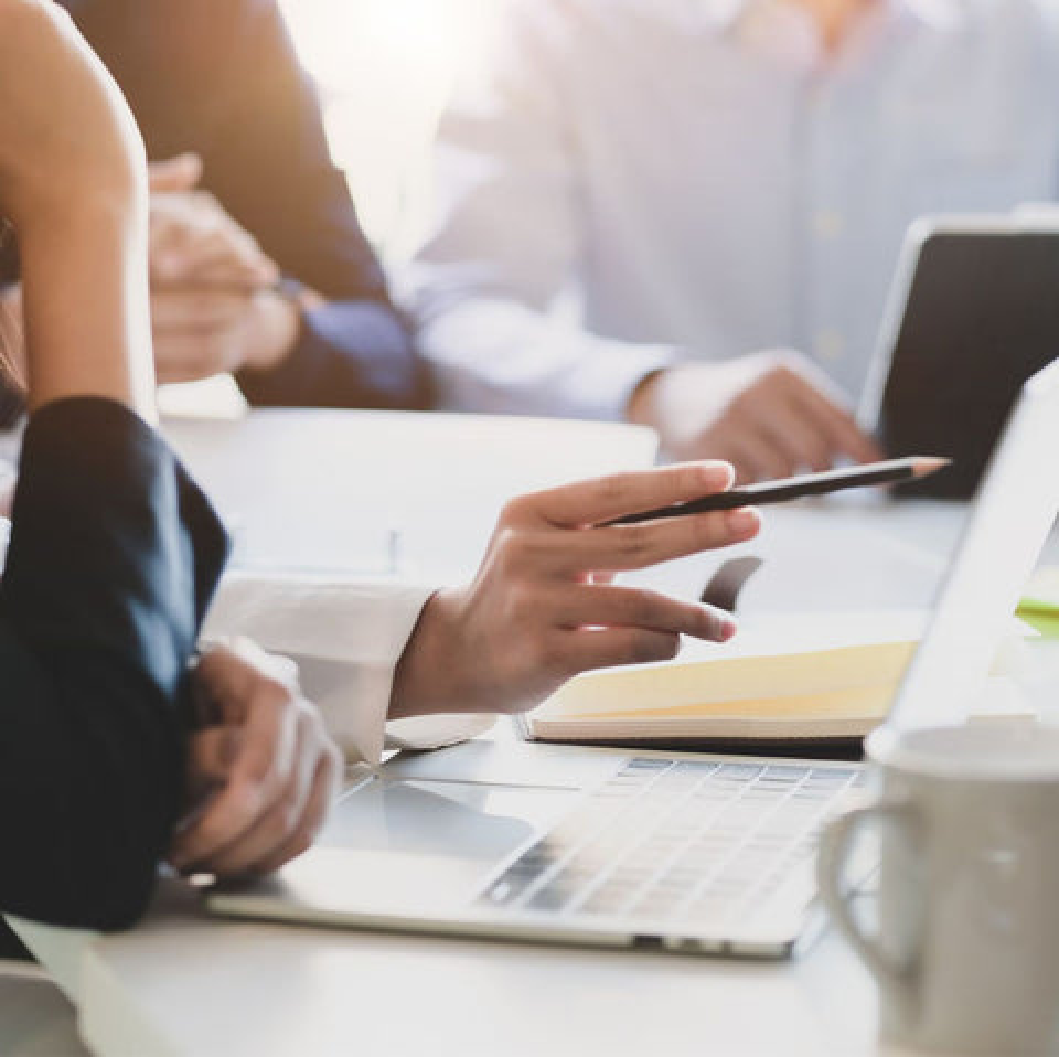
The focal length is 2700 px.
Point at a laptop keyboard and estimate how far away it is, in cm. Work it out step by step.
Location: (682, 846)
Endpoints: (479, 899), (863, 780)
Apparent span = sqrt((863 - 479)**2 + (899 - 780)**2) = 402 px
Physical span ~ 16.0 cm
Depth = focal length * physical span / apparent span = 2700 * 16.0 / 402 = 107.5 cm
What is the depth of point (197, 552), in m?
1.096
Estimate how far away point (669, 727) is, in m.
1.257
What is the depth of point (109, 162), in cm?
114.3
